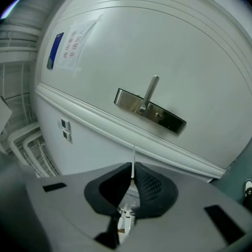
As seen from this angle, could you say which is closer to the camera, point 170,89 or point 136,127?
point 170,89

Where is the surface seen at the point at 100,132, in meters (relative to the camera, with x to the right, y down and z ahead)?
(-0.133, 0.035, 0.382)

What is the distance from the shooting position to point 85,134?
1.534 feet

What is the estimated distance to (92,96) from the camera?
0.350 m

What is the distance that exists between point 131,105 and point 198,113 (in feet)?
0.987

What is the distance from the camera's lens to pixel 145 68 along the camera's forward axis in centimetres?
24.0

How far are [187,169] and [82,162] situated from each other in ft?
2.884

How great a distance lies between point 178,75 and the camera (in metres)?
0.212

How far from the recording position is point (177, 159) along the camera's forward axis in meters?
0.334

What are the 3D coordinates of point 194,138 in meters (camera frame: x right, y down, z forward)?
(0.340, 0.065, 0.285)

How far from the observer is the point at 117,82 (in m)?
0.292

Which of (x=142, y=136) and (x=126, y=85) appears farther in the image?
(x=142, y=136)

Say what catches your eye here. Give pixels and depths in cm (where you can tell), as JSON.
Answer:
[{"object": "thin metal key", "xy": [133, 160]}, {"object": "steel lock plate", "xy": [150, 112], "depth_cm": 29.3}, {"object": "paper notice", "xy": [70, 49]}]

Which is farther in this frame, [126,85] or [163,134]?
[163,134]

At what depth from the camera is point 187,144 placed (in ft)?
1.013

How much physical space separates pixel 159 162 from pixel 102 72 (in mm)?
568

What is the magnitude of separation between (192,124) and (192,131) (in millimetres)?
42

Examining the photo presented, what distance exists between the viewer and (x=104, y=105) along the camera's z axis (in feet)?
1.155
